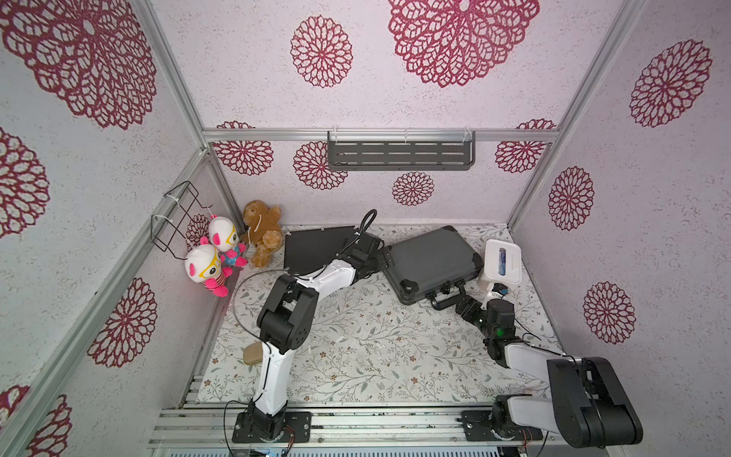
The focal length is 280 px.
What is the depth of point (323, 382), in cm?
83.8
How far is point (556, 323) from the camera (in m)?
1.003
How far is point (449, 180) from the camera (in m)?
1.117
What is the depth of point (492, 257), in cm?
103.7
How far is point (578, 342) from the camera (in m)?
0.864
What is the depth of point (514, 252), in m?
1.045
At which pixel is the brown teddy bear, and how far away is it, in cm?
(264, 234), 100.2 cm
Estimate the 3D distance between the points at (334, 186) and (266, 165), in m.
0.265
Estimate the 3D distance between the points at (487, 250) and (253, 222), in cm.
90.2
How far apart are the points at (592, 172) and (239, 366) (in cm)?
121.6
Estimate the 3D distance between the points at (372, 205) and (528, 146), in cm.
61.4
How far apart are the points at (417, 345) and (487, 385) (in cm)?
22.6
